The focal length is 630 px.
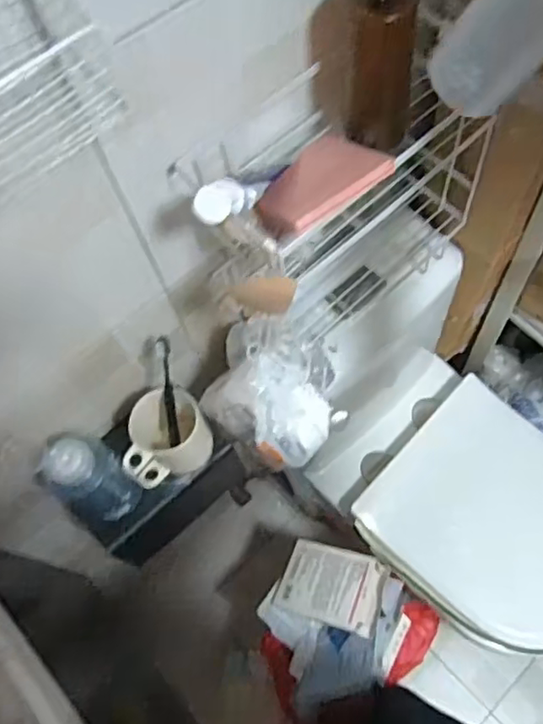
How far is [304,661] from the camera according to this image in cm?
108.3

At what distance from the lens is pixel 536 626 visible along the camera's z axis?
0.986 m

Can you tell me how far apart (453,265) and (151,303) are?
427mm

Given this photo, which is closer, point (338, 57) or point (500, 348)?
point (338, 57)

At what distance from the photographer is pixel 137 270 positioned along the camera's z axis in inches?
27.32

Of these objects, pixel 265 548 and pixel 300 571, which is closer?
pixel 300 571

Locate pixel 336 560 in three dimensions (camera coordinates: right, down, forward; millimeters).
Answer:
(116, 353, 1102)

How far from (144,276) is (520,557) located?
768 mm

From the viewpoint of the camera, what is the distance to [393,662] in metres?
1.063

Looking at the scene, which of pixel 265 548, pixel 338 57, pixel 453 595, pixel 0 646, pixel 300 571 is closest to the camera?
pixel 338 57

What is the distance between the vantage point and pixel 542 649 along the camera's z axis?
972 millimetres

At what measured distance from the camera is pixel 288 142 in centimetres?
67.5

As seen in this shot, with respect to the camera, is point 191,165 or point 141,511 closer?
point 191,165

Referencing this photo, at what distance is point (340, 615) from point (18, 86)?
2.964 ft

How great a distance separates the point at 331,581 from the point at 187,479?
40.8cm

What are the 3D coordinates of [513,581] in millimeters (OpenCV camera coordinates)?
(405, 368, 1012)

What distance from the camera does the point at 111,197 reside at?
59.5 cm

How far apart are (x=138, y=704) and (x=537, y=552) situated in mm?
739

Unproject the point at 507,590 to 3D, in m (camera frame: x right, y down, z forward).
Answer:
(0.394, 0.382, 1.009)

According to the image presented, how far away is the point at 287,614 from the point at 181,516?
0.364 metres

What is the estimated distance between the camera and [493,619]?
995 millimetres

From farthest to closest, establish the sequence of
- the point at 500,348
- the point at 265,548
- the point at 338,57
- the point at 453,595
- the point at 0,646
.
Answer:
the point at 265,548
the point at 500,348
the point at 453,595
the point at 0,646
the point at 338,57

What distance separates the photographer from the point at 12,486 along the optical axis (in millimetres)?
770
